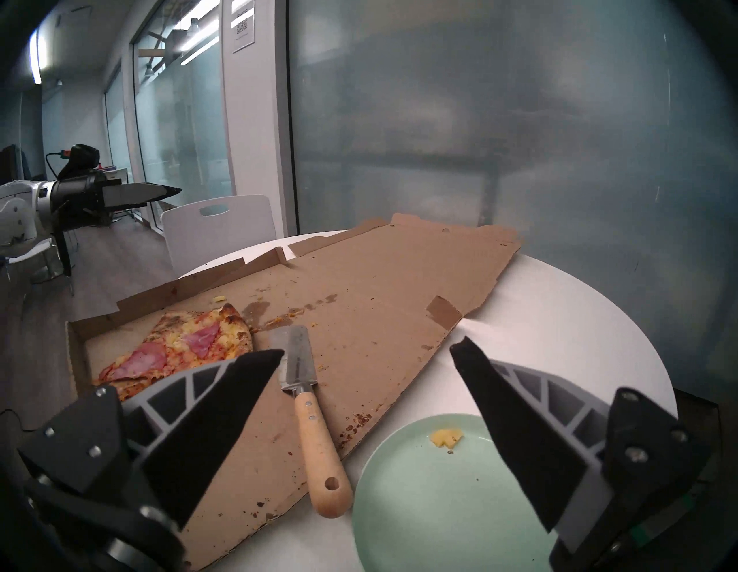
[request] depth from camera for the surface at (502, 400)
I need it in mm. Number only.
[reply] 75
[request] Please report the distance between the lens and the ham-and-pineapple pizza slice at (176, 351). I need it in mm. Number only.
[reply] 328
[request] What's the range from the camera to the metal spatula at (298, 359), in mm? Number only.
[reply] 356
[request] How far is it from the surface at (424, 136) over to the metal spatula at (298, 359), in mm? Number only.
[reply] 839
[request] what is distance between the ham-and-pineapple pizza slice at (176, 351) and the surface at (294, 161)
I need it in mm. Number only.
[reply] 1192
[request] How far from the camera would you say the mint-green plate at (439, 498) is, in mm? Number only.
[reply] 205
[request] Of the surface at (424, 136) and the surface at (356, 362), which is a longer way from the camera?
[reply] surface at (424, 136)
